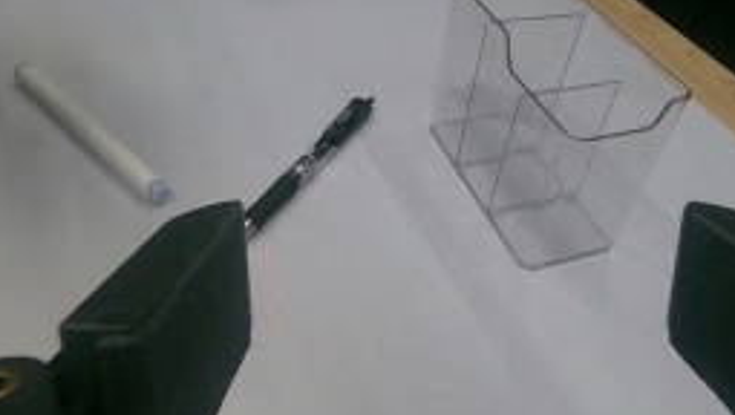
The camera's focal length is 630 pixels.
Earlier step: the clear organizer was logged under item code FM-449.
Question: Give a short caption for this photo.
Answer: Gripper above desk stationery and a clear holder

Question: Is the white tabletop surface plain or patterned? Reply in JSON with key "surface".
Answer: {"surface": "plain"}

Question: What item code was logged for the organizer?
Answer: FM-449

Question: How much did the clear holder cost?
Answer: Can't tell from the photo

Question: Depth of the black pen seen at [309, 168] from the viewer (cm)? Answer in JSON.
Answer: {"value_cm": 35.0}

